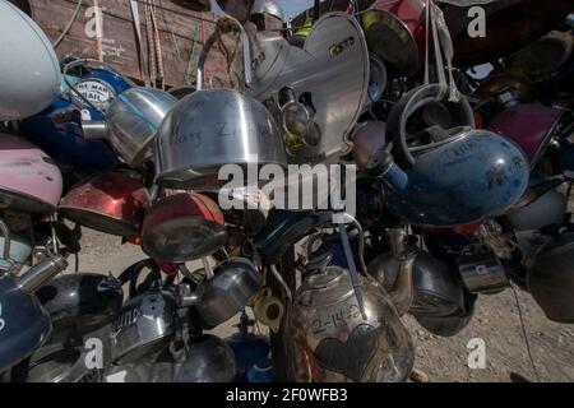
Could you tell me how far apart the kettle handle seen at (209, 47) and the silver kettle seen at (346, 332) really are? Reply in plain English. Just about 21.2 inches.
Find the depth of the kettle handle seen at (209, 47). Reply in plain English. Roughly 35.9 inches.
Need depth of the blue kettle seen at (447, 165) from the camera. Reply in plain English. 30.2 inches or so.
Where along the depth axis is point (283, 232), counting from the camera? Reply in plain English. The camera is 37.2 inches from point (283, 232).
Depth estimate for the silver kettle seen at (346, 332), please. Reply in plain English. Roughly 31.2 inches.
